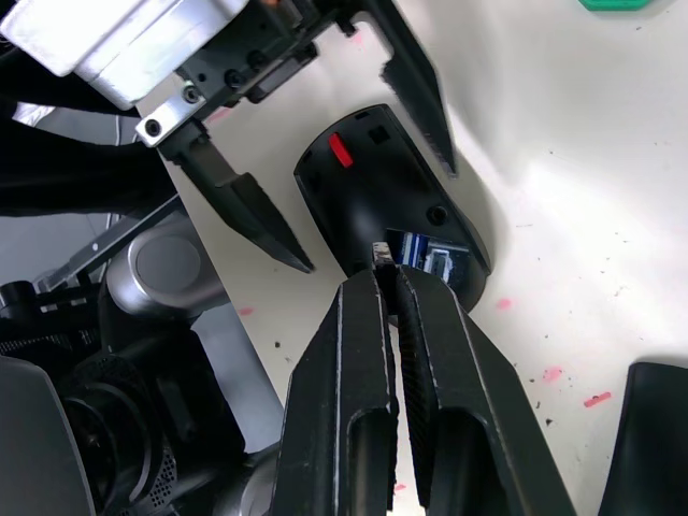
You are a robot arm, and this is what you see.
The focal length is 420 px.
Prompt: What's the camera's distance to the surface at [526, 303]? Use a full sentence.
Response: The image puts the surface at [526, 303] at a depth of 18.3 centimeters.

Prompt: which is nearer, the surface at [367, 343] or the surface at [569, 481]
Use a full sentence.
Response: Of the surface at [367, 343] and the surface at [569, 481], the camera is closer to the surface at [367, 343].

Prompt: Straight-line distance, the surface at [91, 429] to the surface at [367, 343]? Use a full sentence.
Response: The Euclidean distance from the surface at [91, 429] to the surface at [367, 343] measures 28.6 centimeters.

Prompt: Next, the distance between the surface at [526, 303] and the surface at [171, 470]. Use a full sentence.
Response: The distance of the surface at [526, 303] from the surface at [171, 470] is about 28.1 centimeters.

